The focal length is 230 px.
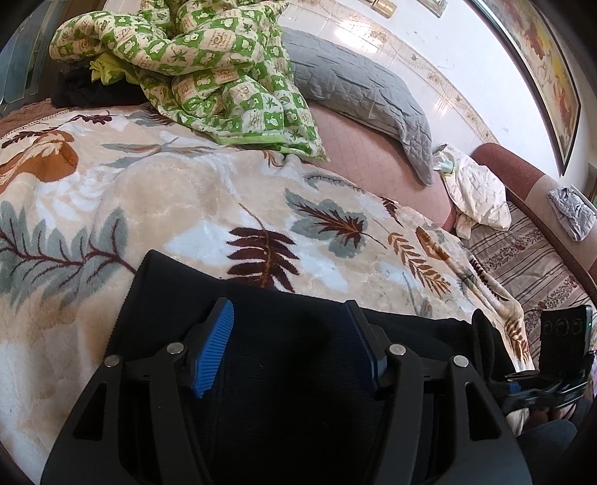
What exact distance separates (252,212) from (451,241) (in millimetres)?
706

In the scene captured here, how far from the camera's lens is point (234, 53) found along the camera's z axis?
0.266m

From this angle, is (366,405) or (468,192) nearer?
(366,405)

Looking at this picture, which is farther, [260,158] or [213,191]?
[260,158]

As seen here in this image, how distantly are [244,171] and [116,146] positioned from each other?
16.9 cm

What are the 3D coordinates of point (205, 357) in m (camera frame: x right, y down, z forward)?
(-0.030, 0.041, 0.073)

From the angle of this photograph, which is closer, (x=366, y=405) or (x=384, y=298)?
(x=366, y=405)

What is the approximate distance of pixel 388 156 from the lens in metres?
0.581

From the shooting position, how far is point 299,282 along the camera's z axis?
0.585 ft

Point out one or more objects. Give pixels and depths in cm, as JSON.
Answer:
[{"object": "leaf blanket", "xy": [168, 209], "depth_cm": 12.7}, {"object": "black pants", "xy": [299, 358], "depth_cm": 10.8}]

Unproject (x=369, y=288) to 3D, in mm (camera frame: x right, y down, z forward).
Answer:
(80, 43, 212)

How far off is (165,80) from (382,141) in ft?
1.849

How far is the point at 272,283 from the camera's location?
16.5 centimetres

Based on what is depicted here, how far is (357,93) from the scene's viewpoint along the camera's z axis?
0.456 metres

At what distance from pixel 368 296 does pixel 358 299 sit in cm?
1.3

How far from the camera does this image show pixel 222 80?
31.7 cm

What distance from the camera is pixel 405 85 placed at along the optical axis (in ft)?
1.883

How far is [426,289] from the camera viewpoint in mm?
287
